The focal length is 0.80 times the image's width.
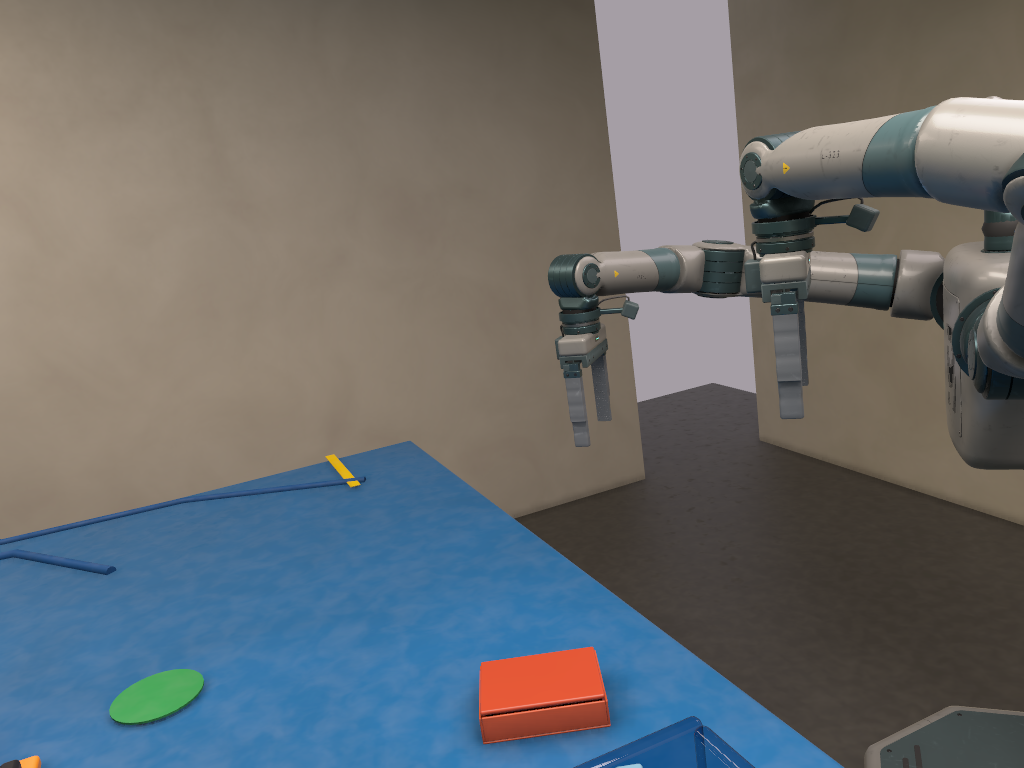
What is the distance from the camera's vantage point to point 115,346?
283.1cm

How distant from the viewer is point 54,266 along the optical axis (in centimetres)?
272.1

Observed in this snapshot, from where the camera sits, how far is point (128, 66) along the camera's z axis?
271.7 cm

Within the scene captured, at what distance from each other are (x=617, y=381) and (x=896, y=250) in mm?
1227

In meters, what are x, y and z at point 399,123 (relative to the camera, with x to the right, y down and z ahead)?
(-0.423, -0.978, 3.100)

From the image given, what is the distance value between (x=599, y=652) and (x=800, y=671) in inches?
54.14

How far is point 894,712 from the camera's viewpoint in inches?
79.89

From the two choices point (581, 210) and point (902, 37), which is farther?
point (581, 210)

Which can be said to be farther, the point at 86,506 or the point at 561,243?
the point at 561,243

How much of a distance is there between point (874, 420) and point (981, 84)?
1330 mm

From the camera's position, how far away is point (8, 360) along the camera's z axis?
106.70 inches

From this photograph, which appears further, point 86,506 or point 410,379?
point 410,379

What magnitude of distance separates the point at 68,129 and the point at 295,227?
772mm

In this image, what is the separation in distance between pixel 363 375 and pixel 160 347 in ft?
2.39

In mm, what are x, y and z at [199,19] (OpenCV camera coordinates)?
(-1052, -1227, 2779)

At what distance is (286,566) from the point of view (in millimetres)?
1534

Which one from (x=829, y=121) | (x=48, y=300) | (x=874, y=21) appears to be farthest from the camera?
(x=829, y=121)

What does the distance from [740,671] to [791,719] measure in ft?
0.77

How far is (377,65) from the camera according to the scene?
3.04 m

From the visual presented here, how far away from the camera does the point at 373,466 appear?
6.754 ft

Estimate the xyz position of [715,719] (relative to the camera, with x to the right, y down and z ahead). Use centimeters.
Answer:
(23.3, 38.5, 94.6)

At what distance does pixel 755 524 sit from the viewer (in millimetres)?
3173

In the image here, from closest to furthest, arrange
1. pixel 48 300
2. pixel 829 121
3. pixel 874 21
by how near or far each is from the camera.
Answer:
pixel 48 300 < pixel 874 21 < pixel 829 121
